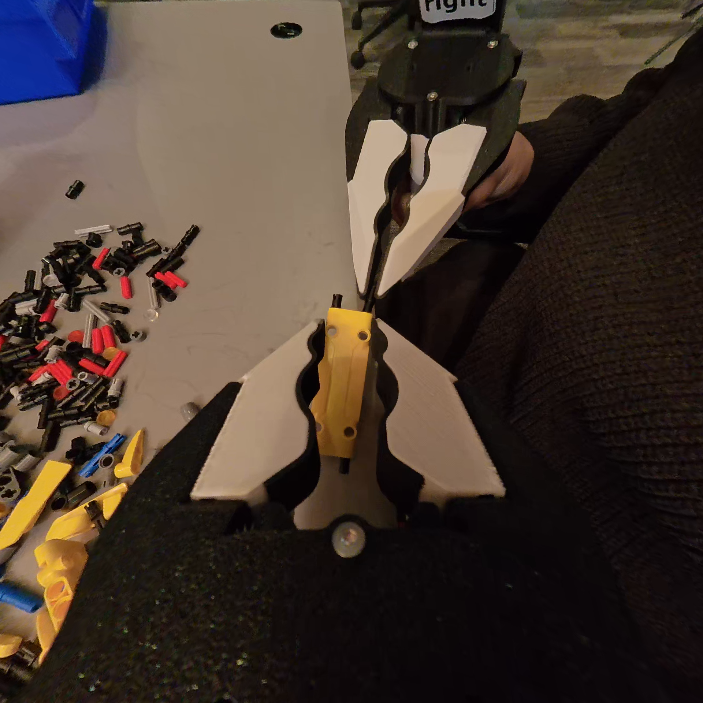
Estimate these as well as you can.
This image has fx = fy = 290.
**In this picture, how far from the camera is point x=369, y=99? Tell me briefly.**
Roughly 17.3 cm from the viewpoint.

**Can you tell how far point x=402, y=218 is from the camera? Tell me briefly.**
The depth is 19.5 cm.

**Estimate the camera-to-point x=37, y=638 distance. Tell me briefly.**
I'd estimate 12.6 cm.

